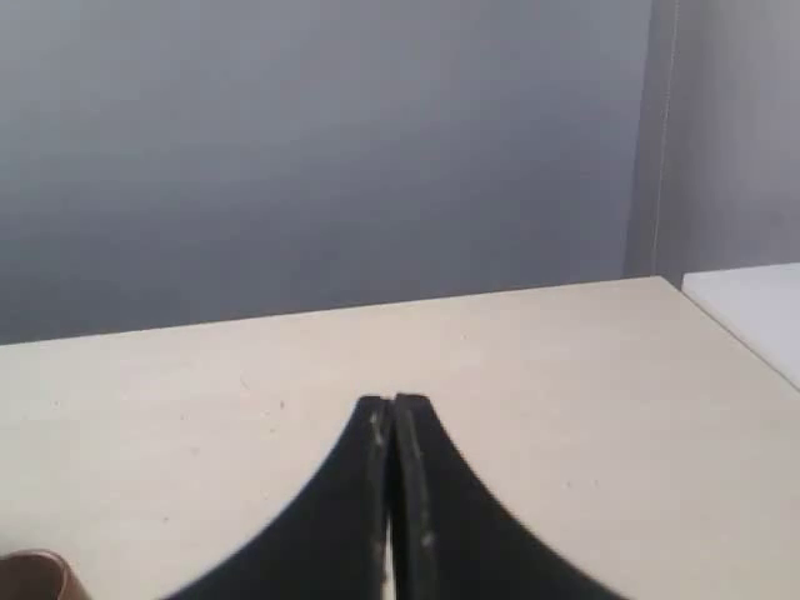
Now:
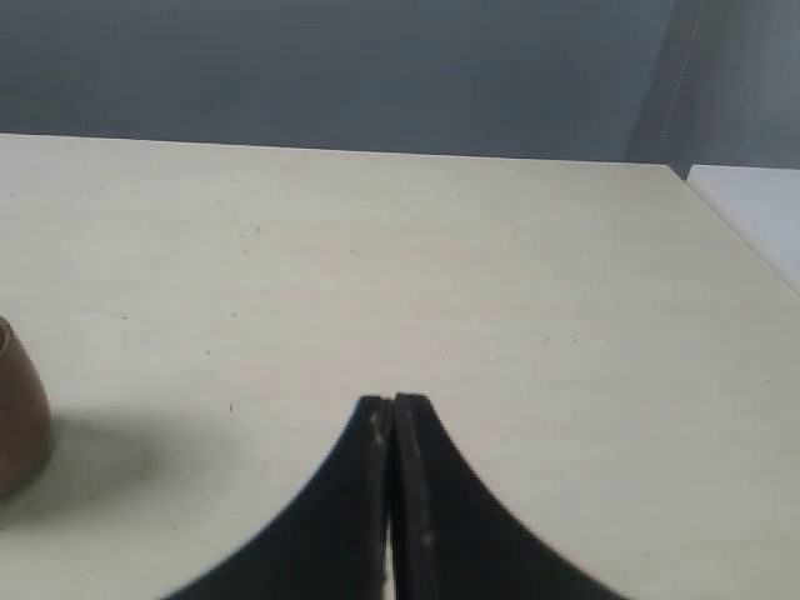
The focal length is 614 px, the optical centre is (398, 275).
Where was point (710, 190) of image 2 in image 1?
[706, 298]
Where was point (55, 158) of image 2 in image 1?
[94, 357]
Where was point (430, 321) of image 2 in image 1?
hidden
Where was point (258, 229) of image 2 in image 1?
[283, 403]
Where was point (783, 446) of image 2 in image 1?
out of view
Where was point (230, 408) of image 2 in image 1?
out of view
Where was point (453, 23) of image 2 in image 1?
[440, 170]
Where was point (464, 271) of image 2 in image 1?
[480, 420]
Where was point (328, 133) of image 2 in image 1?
[340, 281]
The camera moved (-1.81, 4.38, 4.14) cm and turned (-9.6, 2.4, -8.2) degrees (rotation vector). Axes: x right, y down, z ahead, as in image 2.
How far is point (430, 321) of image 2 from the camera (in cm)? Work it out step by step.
In image 1: hidden, so can't triangulate
Estimated depth ~ 44.1 cm
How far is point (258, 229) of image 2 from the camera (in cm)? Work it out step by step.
In image 1: (283, 403)
Lens distortion: small
Without the rotation = (283, 403) rotated by (9.6, -2.4, 8.2) degrees = (249, 280)
Disparity in y = 280 - 229 = 51 px
Pixels from centre = 280 - 275 = 5 px
Depth = (focal length * move down - pixels from centre * move ahead) / disparity = (614 * 4.38 - 5 * 4.14) / 51 = (2689.32 - 20.7) / 51 = 2668.62 / 51 = 52.3 cm
